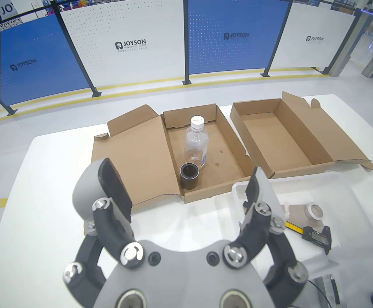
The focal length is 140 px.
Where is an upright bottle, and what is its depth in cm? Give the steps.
Pixel: (196, 144)
Opposite edges: (185, 140), (208, 143)
Apparent size = sqrt((208 - 185)^2 + (143 - 140)^2) = 23 px
Physical size ≈ 5.9 cm
Distance = focal length * physical size / apparent size = 140 * 5.9 / 23 = 35.9 cm
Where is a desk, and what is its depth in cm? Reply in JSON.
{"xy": [43, 190], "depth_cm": 41.6}
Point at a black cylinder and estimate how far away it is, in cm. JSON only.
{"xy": [188, 176], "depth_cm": 39.3}
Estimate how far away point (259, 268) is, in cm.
30.5
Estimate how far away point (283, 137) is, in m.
0.518
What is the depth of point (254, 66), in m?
2.364
